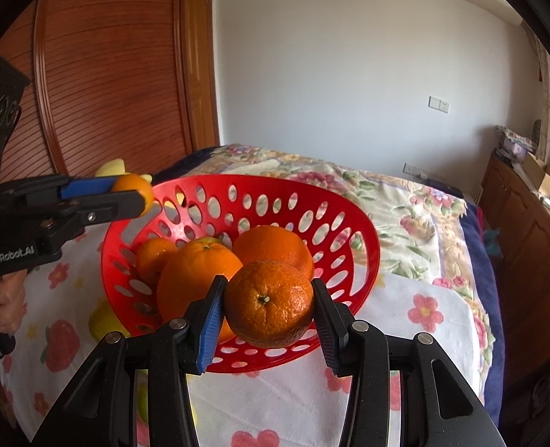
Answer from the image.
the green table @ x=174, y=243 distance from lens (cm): no green table in this image
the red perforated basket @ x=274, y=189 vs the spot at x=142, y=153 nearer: red perforated basket @ x=274, y=189
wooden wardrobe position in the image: x=109, y=89
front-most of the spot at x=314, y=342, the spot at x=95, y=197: spot at x=95, y=197
